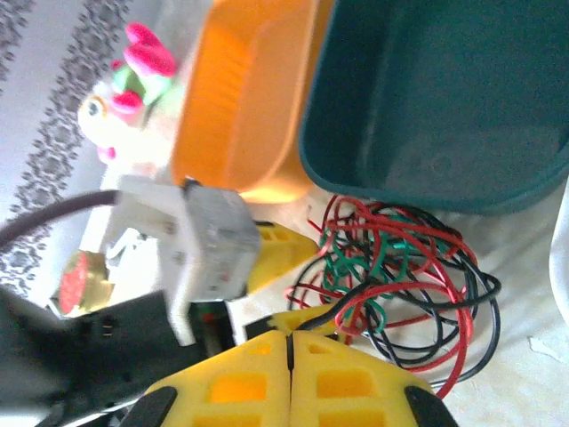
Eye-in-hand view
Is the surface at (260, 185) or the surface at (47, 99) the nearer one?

the surface at (260, 185)

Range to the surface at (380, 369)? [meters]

0.070m

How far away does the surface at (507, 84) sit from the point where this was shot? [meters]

0.228m

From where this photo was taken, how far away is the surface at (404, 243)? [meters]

0.207m

